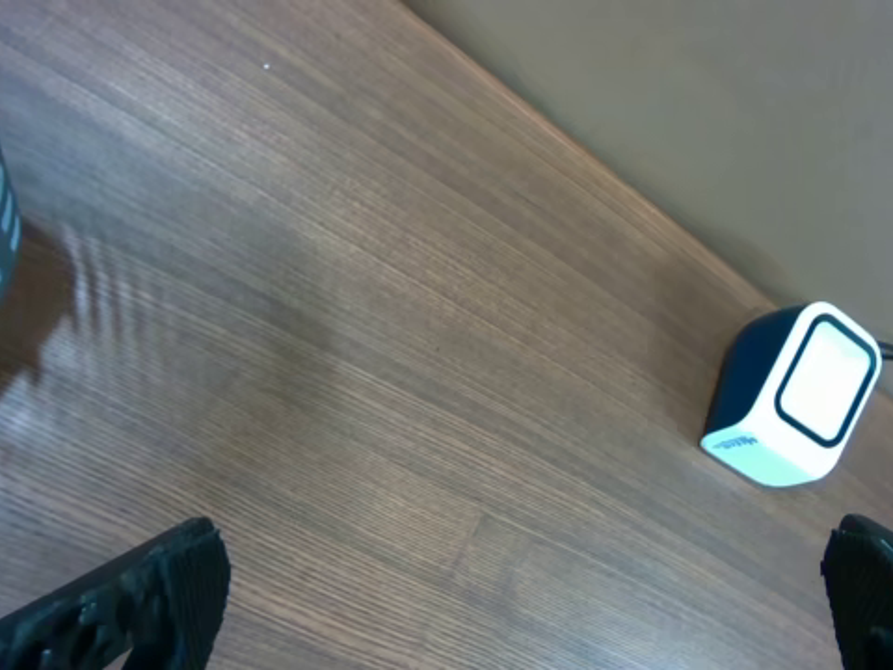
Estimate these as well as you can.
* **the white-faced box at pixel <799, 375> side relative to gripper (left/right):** right
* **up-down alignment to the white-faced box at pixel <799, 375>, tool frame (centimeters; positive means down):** 13.9
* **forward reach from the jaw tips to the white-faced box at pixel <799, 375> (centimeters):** 30.0
